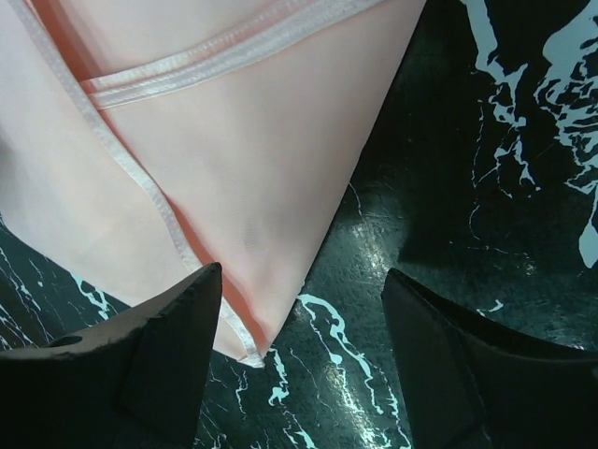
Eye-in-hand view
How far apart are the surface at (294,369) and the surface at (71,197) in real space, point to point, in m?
0.164m
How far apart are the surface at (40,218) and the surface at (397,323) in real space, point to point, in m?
0.230m
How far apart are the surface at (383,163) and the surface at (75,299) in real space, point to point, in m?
0.267m
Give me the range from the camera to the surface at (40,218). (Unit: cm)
Roughly 23.2cm from the viewpoint.
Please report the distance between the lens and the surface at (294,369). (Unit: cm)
21.3cm.
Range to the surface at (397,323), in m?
Maybe 0.127m.
